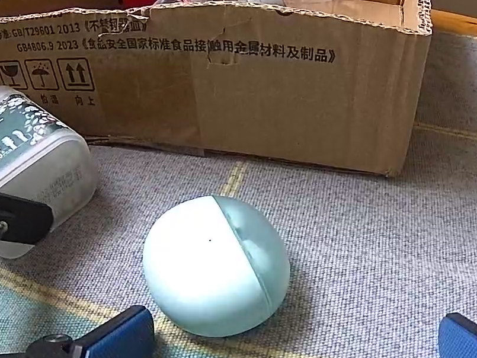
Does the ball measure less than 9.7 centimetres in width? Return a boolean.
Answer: true
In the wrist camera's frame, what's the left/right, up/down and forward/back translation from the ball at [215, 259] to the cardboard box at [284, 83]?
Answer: 2.1 centimetres right, 7.0 centimetres up, 3.5 centimetres forward
